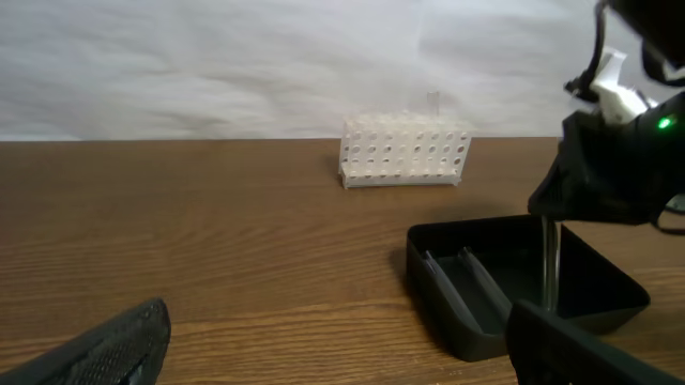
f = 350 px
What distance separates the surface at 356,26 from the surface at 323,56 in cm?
7.0 centimetres
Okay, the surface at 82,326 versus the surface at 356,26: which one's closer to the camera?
the surface at 82,326
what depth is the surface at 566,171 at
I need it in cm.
25.7 centimetres
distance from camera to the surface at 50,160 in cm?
50.2 centimetres
